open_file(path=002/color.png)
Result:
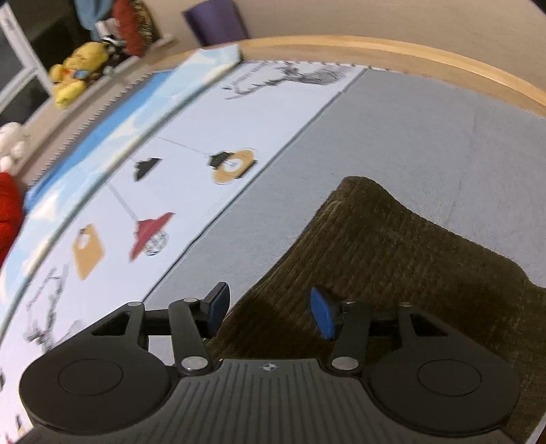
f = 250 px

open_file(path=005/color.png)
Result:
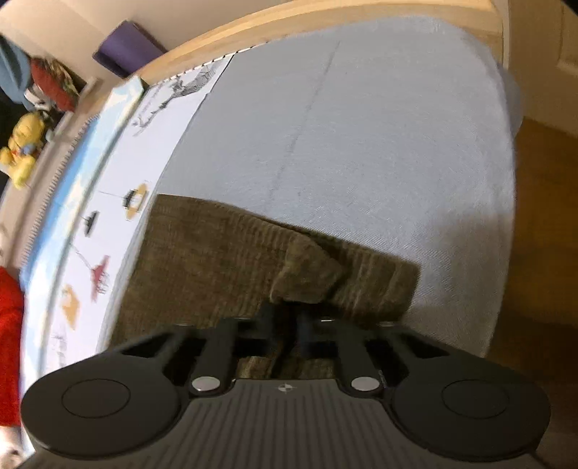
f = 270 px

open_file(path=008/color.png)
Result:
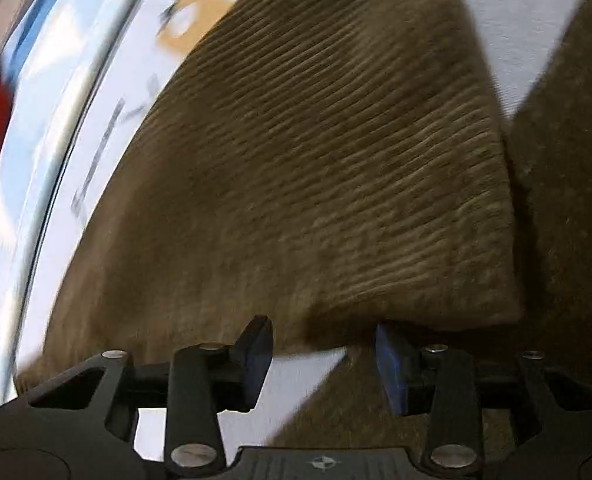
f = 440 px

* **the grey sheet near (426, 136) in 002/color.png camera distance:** 22.5 centimeters
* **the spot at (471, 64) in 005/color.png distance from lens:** 16.6 centimeters
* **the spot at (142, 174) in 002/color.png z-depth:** 36.1 centimeters
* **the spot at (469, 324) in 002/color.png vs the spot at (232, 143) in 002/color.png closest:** the spot at (469, 324) in 002/color.png
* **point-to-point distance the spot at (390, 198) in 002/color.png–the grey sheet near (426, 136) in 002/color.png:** 11.6 centimeters
